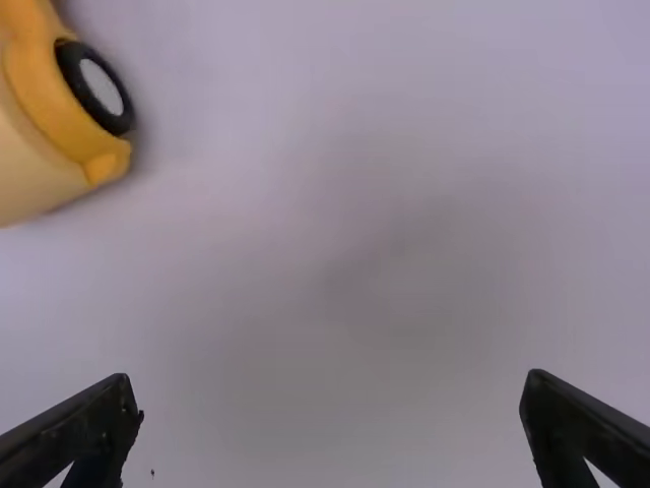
For the fingers to line up with the yellow car located at (66, 107), the hand should shift 6.5 centimetres left.
The approach-axis offset between the TCP and the yellow car located at (66, 107) is 3.3 centimetres.
Aiming the end effector at the yellow car located at (66, 107) requires, in the camera image, a move up.
